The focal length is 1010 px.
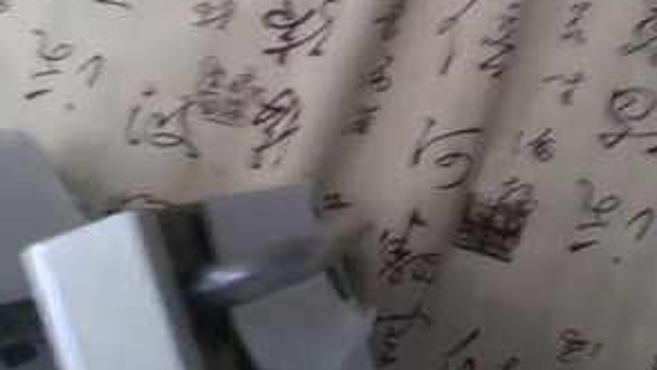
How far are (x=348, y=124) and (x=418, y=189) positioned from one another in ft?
0.156

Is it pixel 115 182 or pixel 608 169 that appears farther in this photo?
pixel 115 182

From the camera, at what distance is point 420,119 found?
0.495 meters

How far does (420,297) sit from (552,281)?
6.6 centimetres

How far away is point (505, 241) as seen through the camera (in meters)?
0.495

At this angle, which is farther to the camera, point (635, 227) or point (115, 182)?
point (115, 182)

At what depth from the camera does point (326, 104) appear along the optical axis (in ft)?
1.652

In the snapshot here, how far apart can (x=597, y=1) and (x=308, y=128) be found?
0.156 metres

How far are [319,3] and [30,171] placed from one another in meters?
0.158

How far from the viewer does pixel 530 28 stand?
0.487 metres

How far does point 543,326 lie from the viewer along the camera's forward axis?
494mm

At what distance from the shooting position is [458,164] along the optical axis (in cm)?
49.2

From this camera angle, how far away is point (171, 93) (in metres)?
0.519

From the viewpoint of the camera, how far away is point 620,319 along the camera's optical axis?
1.601 feet

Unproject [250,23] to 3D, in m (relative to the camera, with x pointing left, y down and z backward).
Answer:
(0.039, -0.081, -0.510)

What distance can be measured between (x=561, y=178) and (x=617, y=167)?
28mm

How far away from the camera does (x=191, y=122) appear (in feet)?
1.698

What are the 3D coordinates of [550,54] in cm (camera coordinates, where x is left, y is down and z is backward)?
(-10.9, -6.4, -48.8)

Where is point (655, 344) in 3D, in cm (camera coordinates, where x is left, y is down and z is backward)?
(-15.9, 7.8, -48.6)

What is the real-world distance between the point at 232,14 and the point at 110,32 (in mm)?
63
